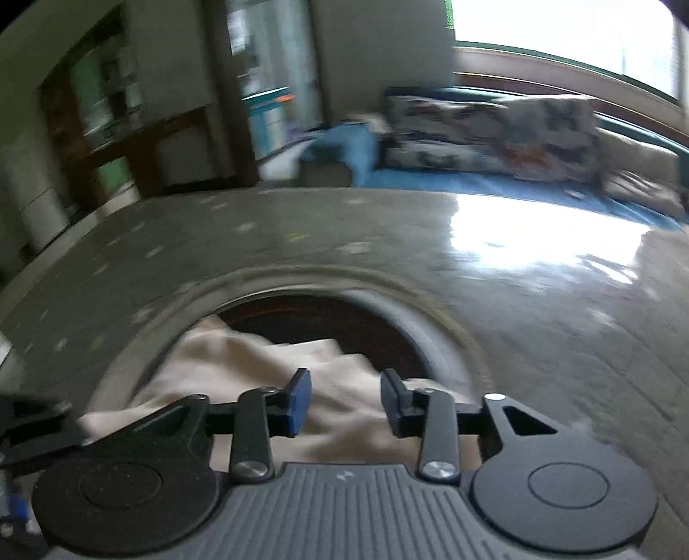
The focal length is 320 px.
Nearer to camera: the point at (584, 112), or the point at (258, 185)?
The point at (584, 112)
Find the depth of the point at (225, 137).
201.2 centimetres
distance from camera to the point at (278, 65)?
315.6 centimetres
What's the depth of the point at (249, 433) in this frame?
7.1 centimetres
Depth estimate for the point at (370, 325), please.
24.5 centimetres
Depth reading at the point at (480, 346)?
21.4 centimetres
